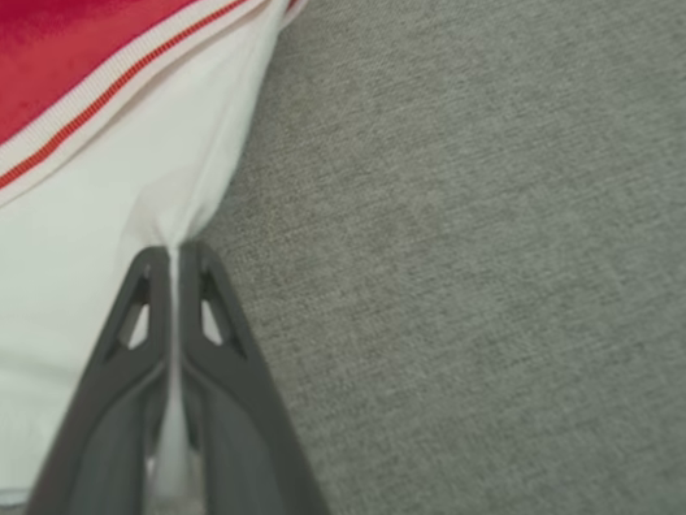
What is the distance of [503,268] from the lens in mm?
152

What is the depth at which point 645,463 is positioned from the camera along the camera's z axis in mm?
141

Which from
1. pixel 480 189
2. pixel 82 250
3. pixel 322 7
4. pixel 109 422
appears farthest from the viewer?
pixel 322 7

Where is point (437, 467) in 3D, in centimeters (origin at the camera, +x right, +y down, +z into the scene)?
(1.7, 4.0, 13.6)

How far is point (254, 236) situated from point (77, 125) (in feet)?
0.168

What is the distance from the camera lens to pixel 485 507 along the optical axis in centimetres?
13.5

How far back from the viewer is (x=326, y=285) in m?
0.147

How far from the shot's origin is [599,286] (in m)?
0.152

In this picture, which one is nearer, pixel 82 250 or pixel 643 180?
pixel 82 250

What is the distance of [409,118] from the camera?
0.165m

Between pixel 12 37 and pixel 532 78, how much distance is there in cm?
13.4

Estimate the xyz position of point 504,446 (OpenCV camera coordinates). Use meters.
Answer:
(0.029, 0.036, 0.139)

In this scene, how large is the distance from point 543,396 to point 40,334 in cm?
10.2

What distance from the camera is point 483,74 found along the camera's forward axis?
0.172m

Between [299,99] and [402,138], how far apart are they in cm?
2.7

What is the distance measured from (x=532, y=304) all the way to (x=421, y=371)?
0.027m

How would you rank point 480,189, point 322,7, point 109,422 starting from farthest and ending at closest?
1. point 322,7
2. point 480,189
3. point 109,422

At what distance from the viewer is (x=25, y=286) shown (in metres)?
0.131

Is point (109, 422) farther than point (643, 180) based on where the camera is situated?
No

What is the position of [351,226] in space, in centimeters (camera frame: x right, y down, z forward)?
(0.1, -0.7, 15.3)

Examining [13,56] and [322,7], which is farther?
[322,7]

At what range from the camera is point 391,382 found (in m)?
0.141
